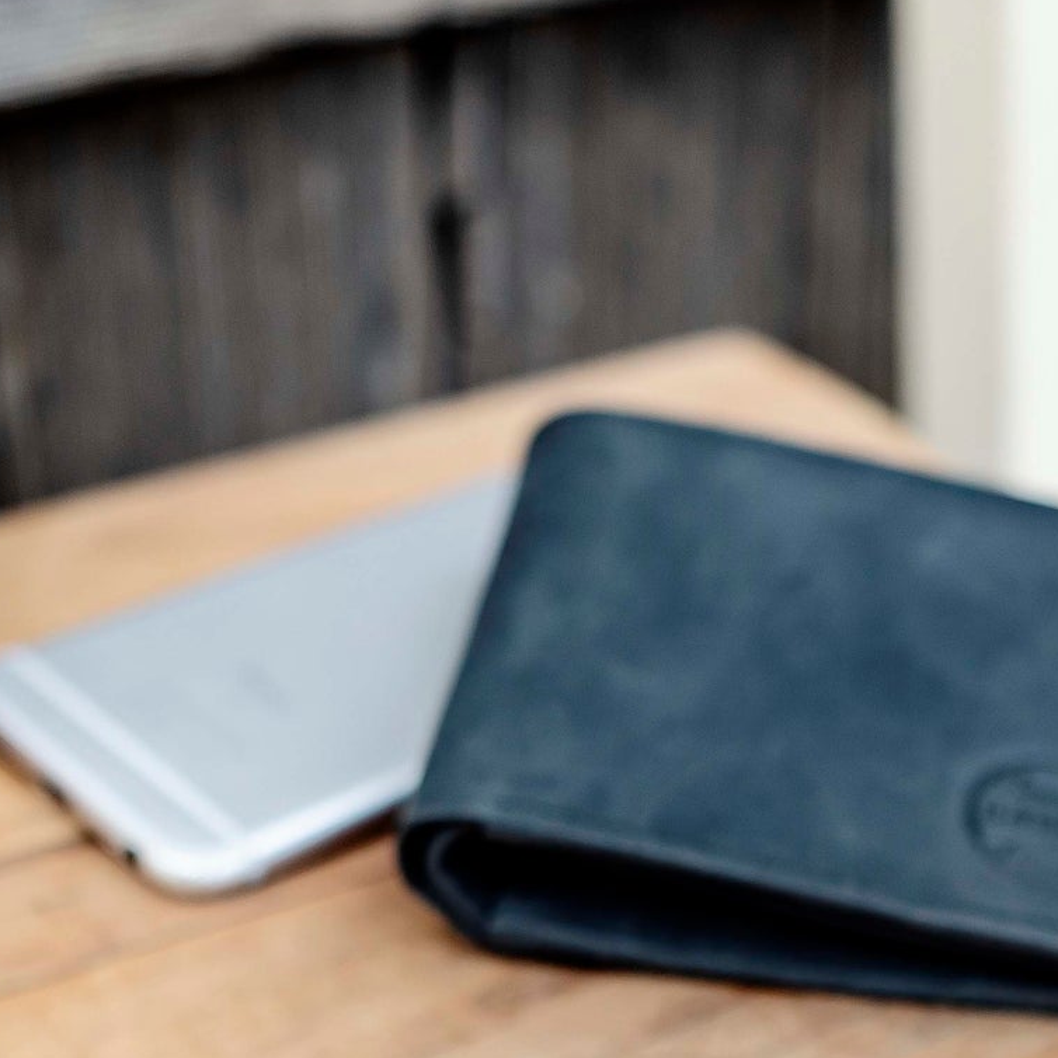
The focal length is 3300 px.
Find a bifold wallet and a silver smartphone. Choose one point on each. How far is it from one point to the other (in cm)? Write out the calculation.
Bifold wallet: at (838, 730), depth ≈ 44.9 cm
Silver smartphone: at (254, 693), depth ≈ 49.7 cm
Difference across the image ≈ 8.4 cm
Depth difference = 49.7 − 44.9 = 4.8 cm
Distance = √(difference across the image² + depth difference²) = √(8.4² + 4.8²) = 9.7 cm
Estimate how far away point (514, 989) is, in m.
0.44
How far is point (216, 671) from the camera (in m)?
0.50
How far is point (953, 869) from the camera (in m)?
0.43
